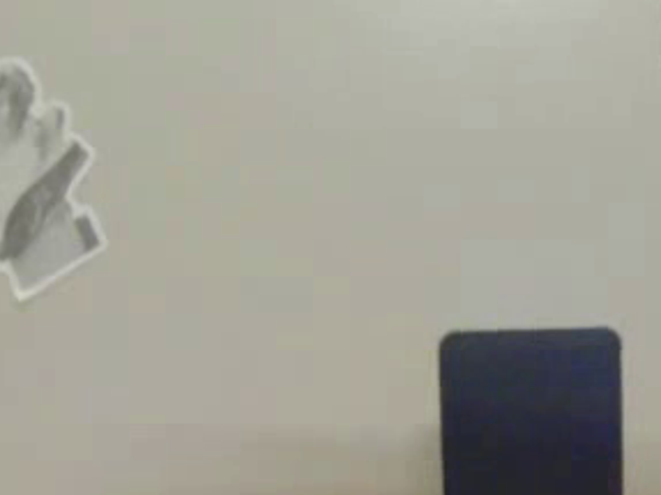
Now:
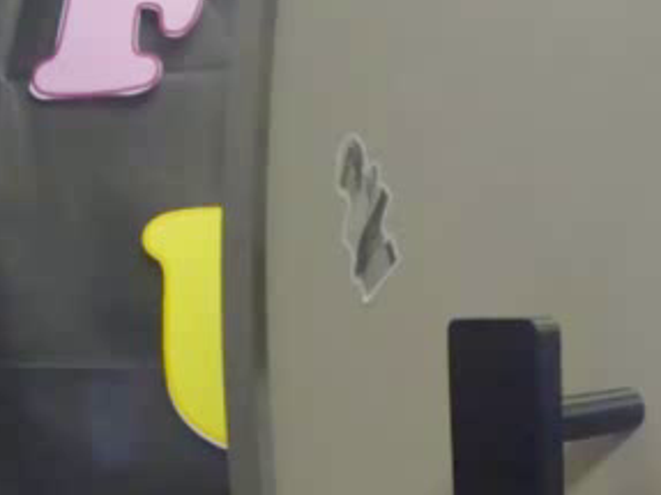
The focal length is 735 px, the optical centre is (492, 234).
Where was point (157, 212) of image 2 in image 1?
hidden
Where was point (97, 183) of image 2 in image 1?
out of view
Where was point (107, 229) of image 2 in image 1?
out of view
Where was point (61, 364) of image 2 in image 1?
out of view
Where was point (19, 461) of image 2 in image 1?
out of view
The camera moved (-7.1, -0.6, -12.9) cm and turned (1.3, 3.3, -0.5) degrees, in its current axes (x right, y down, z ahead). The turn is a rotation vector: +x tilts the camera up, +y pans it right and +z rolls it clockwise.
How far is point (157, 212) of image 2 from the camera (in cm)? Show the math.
Match in image 1: hidden, so can't triangulate
Depth by eye ≈ 53.7 cm
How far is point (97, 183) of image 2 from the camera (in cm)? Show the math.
Match in image 1: out of view, so can't triangulate
Depth by eye ≈ 52.7 cm
